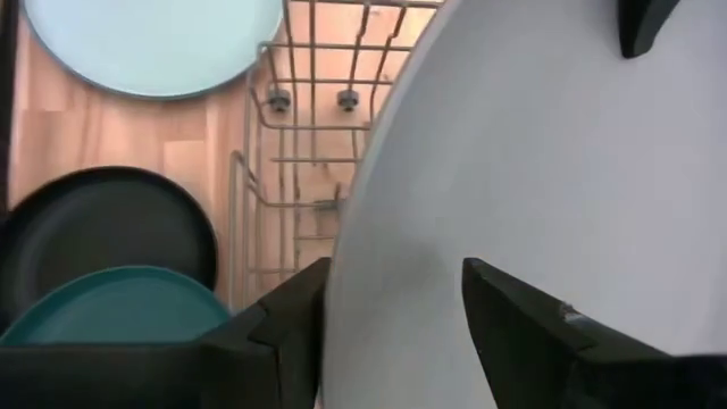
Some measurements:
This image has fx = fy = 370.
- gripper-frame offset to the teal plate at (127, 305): left by 217 millimeters; down by 136 millimeters; forward by 170 millimeters
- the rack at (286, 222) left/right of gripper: left
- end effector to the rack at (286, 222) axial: 275 millimeters
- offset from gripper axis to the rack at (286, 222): left by 97 millimeters; down by 103 millimeters
